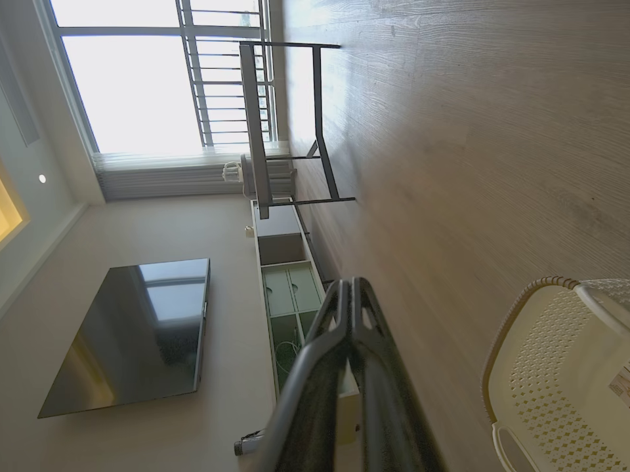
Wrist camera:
Prompt: Which is closer to where the photo was taken from, the surface at (16,436) or the surface at (410,120)? Tell me briefly.
Response: Looks like the surface at (410,120).

Prompt: Determine the distance from the surface at (140,20) to the surface at (160,138). Tell me briefly.
Response: Approximately 1.05 m.

Prompt: Determine whether the surface at (157,270) or the surface at (165,401) is closer to the camera. Tell me briefly.
Response: The surface at (165,401), by the look of it.

Prompt: Work out whether the surface at (487,170) or the surface at (140,20) is the more distant one. Answer in a sentence.
Response: The surface at (140,20) sits farther back.

Prompt: At what distance from the camera does the surface at (160,138) appear? Tell me briefly.
Response: 3.48 m, roughly.

Prompt: The surface at (16,436) to the surface at (410,120), how far? Answer in a sentence.
Response: The distance is about 2.18 m.

